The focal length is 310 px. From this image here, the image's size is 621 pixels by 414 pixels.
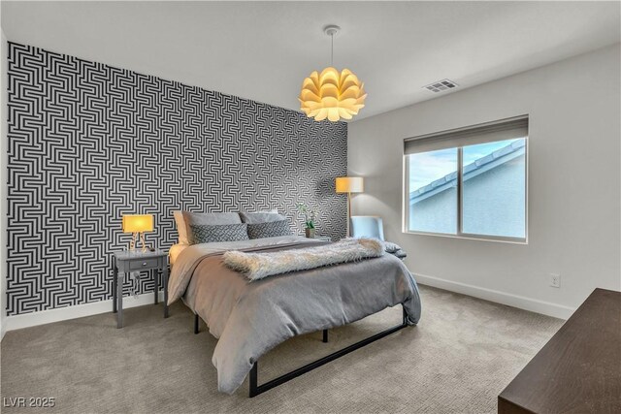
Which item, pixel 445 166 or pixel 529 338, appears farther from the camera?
pixel 445 166

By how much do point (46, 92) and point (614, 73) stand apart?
5.20m

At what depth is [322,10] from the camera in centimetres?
227

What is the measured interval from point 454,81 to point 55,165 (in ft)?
14.0

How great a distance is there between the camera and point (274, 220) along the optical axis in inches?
154

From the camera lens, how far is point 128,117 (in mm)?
3332

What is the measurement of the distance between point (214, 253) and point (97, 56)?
227 centimetres

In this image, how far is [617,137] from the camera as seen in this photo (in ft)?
9.04

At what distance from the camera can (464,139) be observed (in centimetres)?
390

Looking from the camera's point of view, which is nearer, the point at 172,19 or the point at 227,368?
the point at 227,368

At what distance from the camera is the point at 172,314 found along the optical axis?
10.3 feet

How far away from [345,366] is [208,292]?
112 centimetres

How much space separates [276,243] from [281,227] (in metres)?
0.70

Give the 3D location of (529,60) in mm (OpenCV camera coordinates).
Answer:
(2167, -1451, 3061)

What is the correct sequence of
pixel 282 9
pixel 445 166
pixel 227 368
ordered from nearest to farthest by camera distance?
pixel 227 368
pixel 282 9
pixel 445 166

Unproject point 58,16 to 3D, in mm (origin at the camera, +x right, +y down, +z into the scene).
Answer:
(-1948, -1471, 2391)

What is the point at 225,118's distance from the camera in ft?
13.2

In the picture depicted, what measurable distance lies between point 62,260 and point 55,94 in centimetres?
159

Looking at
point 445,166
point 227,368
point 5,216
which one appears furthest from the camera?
point 445,166

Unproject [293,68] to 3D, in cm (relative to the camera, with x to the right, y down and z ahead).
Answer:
(-18, -145, 323)

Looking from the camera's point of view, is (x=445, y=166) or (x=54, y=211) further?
(x=445, y=166)

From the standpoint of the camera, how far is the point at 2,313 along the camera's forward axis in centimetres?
261

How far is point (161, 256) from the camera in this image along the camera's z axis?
3066 millimetres
